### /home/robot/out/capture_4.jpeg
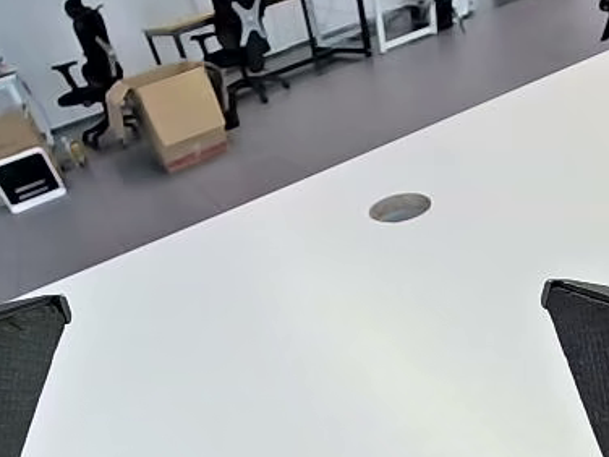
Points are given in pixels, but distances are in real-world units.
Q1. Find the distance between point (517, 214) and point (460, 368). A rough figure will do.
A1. 18 centimetres.

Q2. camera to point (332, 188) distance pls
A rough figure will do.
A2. 53 centimetres.

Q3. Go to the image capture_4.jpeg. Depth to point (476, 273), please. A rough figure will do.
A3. 36 centimetres.

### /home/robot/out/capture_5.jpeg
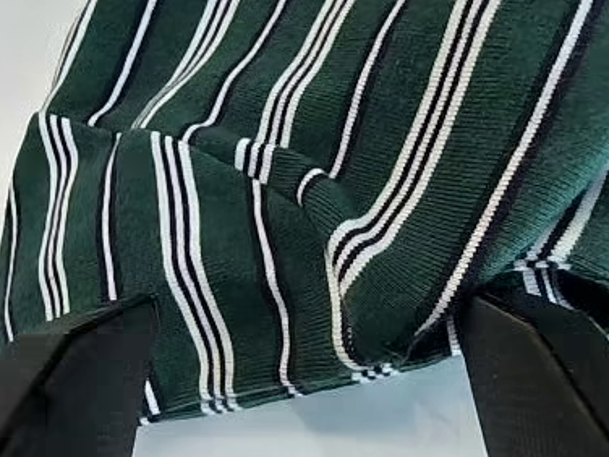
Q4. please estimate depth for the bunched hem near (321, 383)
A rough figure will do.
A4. 11 centimetres.

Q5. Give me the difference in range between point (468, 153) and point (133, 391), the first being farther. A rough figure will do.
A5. 2 centimetres.

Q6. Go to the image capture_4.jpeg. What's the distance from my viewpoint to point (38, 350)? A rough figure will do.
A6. 8 centimetres.

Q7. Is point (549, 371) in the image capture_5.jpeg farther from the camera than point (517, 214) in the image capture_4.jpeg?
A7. No.

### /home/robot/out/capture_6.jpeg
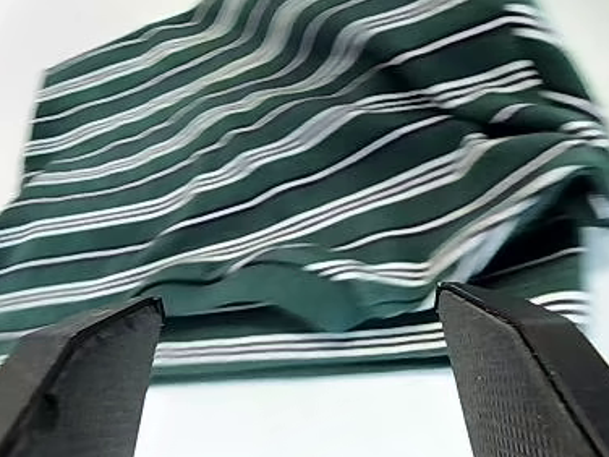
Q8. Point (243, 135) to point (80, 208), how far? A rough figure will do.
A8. 13 centimetres.

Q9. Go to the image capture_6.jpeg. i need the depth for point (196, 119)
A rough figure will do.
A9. 30 centimetres.

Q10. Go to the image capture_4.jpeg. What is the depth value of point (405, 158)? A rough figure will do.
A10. 55 centimetres.

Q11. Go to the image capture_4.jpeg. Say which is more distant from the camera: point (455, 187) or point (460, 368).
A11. Point (455, 187).

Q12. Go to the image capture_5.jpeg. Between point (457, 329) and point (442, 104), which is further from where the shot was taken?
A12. Point (442, 104).

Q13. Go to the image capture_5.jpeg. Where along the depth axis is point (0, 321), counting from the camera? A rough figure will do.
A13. 17 centimetres.

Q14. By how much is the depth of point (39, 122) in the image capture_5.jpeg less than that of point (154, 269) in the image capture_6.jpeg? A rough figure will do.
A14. 7 centimetres.

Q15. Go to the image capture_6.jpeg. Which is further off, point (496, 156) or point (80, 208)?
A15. Point (80, 208).

